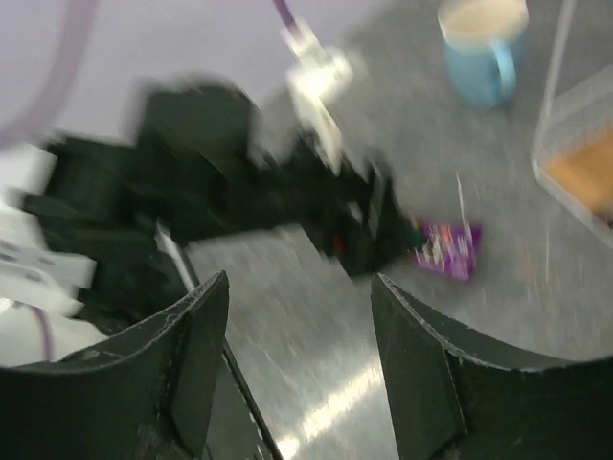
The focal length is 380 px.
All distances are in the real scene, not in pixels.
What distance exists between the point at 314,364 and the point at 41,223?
281mm

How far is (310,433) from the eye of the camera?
0.366m

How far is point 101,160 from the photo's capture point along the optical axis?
254 millimetres

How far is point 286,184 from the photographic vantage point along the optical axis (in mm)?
276

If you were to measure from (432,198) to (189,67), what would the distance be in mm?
444

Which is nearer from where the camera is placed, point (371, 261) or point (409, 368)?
point (409, 368)

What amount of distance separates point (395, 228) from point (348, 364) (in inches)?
6.48

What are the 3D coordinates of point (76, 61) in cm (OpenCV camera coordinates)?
(-32.4, -24.0, 52.5)

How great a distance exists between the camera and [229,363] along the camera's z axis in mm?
437

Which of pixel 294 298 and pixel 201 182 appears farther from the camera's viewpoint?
pixel 294 298

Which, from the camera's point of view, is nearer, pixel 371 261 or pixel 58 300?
pixel 371 261

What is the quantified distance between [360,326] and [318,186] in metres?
0.182

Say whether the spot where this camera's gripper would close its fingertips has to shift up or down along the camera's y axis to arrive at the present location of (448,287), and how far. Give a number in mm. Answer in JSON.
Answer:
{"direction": "down", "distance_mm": 36}

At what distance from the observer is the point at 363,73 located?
1.902 feet

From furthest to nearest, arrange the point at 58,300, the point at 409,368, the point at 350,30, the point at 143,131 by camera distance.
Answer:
the point at 350,30, the point at 58,300, the point at 143,131, the point at 409,368

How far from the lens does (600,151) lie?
36.8 cm

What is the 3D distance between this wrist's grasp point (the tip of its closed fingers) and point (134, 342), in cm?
7.6

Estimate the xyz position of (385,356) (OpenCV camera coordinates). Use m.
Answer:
(0.027, 0.042, 0.124)

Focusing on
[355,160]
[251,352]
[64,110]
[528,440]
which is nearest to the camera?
[528,440]

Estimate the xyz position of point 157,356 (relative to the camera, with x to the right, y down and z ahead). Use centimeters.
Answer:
(-3.0, 2.6, 7.7)

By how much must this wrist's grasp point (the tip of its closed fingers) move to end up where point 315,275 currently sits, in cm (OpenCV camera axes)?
(1.5, 3.2, 29.8)

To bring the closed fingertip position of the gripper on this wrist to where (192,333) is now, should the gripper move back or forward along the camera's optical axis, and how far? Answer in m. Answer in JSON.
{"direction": "back", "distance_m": 0.048}

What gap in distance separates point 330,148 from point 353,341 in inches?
8.49

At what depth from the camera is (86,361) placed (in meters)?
0.069

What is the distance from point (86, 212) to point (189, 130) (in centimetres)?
9.4

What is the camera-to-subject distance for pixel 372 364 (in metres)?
0.374

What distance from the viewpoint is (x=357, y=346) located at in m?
0.388
